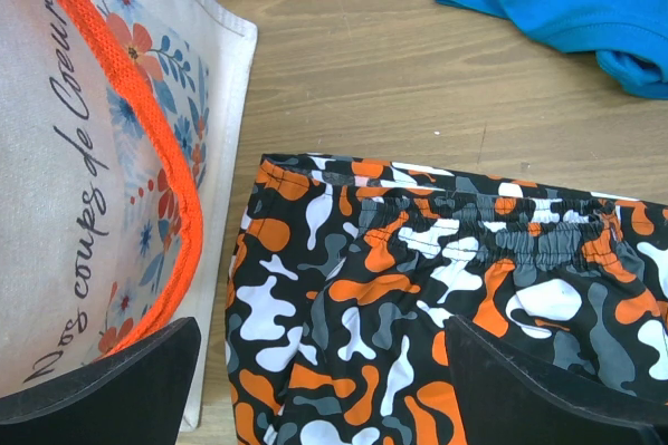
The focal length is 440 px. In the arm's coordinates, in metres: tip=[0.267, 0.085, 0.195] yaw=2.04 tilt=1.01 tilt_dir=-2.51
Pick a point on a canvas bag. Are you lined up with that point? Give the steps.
Canvas bag: at (106, 240)
Where the gripper would land if it went straight down: (384, 324)
Gap right in the image ≈ -0.115 m
Gap up in the image ≈ 0.041 m
Image right, in the arm's axes = (cos(yaw), sin(yaw)) = (cos(2.04), sin(2.04)) = (-0.452, 0.892)
Image up, in the arm's axes = (-sin(yaw), cos(yaw)) = (-0.892, -0.452)
Move = gap right × image right + gap up × image up = -0.115 × (-0.452, 0.892) + 0.041 × (-0.892, -0.452) = (0.015, -0.121) m
Goal = tip + move = (0.267, 0.085) + (0.015, -0.121) = (0.282, -0.036) m
Distance to move = √(0.015² + (-0.121)²) = 0.122 m
Lined up (within 0.02 m)? 0.122 ≥ 0.02, so no
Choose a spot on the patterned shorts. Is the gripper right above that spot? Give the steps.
Patterned shorts: at (360, 253)
Where the gripper would land if it went straight down: (384, 324)
Gap right in the image ≈ -0.012 m
Gap up in the image ≈ 0.047 m
Image right, in the arm's axes = (cos(yaw), sin(yaw)) = (cos(2.04), sin(2.04)) = (-0.452, 0.892)
Image up, in the arm's axes = (-sin(yaw), cos(yaw)) = (-0.892, -0.452)
Move = gap right × image right + gap up × image up = -0.012 × (-0.452, 0.892) + 0.047 × (-0.892, -0.452) = (-0.037, -0.032) m
Goal = tip + move = (0.267, 0.085) + (-0.037, -0.032) = (0.230, 0.053) m
Distance to move = √((-0.037)² + (-0.032)²) = 0.049 m
Lined up (within 0.02 m)? 0.049 ≥ 0.02, so no
